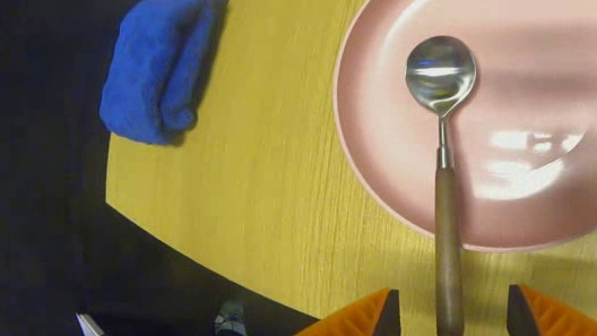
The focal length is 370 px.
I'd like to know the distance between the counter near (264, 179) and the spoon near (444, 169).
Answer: 15.6 cm.
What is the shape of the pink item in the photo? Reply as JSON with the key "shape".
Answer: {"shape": "round"}
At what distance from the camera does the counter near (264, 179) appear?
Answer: 30.0 cm.
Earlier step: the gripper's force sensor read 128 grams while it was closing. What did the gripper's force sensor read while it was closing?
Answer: The force sensor read 128 grams.
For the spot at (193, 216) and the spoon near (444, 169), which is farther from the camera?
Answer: The spot at (193, 216).
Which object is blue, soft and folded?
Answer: A cloth
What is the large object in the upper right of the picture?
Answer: A plate
